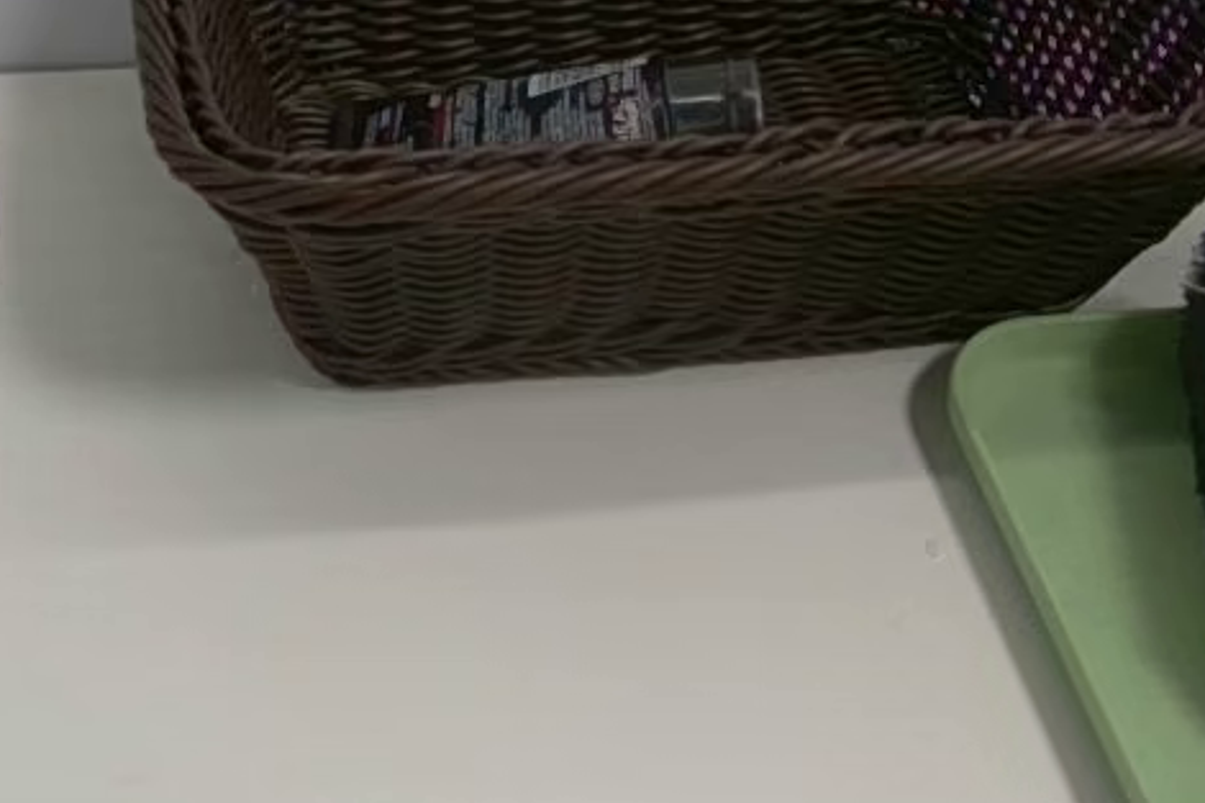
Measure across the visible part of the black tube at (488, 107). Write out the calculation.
Physical size ≈ 13.9 cm
Endpoints: (338, 114), (763, 95)
Size in pixels = √((763 - 338)² + (114 - 95)²) = 425 px
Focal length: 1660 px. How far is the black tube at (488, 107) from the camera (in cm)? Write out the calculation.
Distance from the camera = focal length · physical size / size in pixels = 1660 · 13.9 / 425 = 54.3 cm
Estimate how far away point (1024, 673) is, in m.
0.388
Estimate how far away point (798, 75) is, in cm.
55.8
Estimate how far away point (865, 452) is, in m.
0.439
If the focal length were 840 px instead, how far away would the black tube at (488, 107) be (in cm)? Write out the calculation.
Distance from the camera = focal length · physical size / size in pixels = 840 · 13.9 / 425 = 27.5 cm
